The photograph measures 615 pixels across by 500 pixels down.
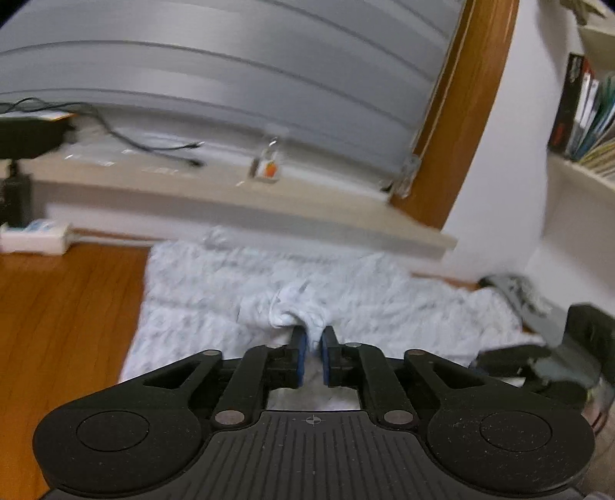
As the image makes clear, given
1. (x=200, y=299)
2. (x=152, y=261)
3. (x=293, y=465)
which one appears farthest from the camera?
(x=152, y=261)

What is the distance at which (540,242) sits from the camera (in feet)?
2.641

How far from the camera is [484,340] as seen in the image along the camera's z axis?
1.432 feet

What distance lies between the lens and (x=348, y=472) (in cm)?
4.6

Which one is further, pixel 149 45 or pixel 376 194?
pixel 376 194

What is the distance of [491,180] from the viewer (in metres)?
0.566

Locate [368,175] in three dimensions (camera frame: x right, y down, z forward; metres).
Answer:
(0.113, -0.182, 0.572)

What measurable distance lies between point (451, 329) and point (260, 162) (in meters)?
0.414

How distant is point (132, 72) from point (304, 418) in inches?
19.34

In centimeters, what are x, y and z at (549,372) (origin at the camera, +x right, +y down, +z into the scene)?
(22.1, 10.3, 18.7)

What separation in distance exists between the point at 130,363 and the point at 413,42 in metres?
0.656

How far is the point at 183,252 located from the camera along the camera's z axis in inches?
13.87

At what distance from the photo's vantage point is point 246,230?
0.449 meters

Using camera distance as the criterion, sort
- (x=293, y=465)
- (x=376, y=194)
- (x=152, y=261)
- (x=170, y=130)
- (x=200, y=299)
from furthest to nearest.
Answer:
(x=376, y=194), (x=170, y=130), (x=152, y=261), (x=200, y=299), (x=293, y=465)

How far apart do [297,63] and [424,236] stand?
1.296 ft

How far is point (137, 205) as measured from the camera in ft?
1.191

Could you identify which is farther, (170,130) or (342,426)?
(170,130)

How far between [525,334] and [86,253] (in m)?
0.820

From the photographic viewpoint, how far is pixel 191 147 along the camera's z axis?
0.409m

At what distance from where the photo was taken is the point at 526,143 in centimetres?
54.7

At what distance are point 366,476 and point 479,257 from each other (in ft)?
2.616

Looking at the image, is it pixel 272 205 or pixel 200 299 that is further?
pixel 272 205

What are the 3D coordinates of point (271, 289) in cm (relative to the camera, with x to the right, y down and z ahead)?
(-5.6, 3.5, 37.5)
